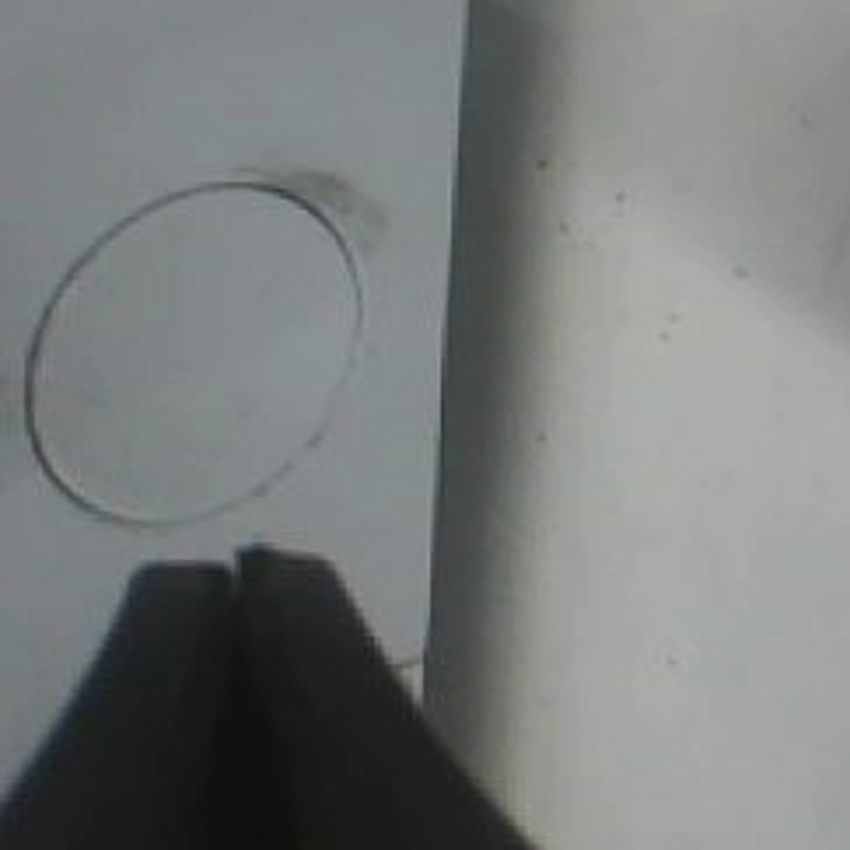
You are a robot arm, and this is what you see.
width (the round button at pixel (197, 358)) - 35 millimeters.
